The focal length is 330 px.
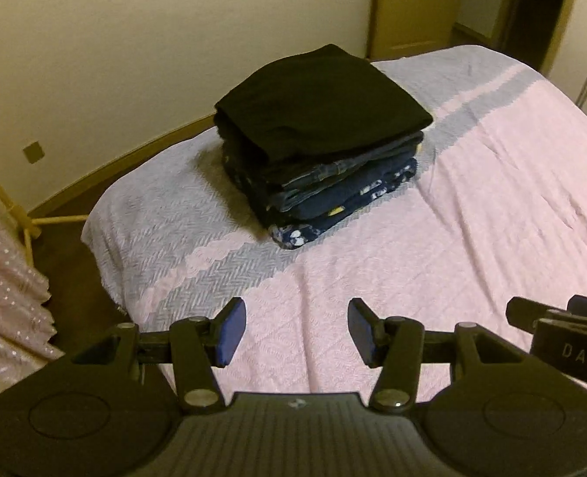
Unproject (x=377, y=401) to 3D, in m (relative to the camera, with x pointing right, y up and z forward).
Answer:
(0.017, -0.034, 0.060)

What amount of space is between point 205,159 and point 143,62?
0.87m

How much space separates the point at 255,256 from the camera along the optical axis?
46.4 cm

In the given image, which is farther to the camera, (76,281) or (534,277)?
(76,281)

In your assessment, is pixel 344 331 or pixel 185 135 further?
pixel 185 135

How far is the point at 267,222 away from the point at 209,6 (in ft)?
3.65

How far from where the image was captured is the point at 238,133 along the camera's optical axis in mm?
442

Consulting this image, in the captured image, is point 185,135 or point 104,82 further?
point 185,135

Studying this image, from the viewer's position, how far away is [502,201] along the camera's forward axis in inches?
21.38

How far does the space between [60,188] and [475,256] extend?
1547mm

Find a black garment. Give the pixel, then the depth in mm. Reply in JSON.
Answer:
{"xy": [321, 100], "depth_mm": 440}

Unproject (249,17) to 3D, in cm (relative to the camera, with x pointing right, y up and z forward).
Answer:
(-20.0, 97.4, 119.2)

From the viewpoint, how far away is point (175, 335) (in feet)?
0.30

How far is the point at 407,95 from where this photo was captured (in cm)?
48.9

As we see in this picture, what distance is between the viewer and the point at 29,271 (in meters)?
0.81

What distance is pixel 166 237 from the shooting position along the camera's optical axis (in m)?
0.46

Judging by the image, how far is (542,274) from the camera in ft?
1.50

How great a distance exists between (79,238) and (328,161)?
1.17m

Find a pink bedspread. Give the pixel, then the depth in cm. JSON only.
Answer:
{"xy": [456, 231], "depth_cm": 51.1}
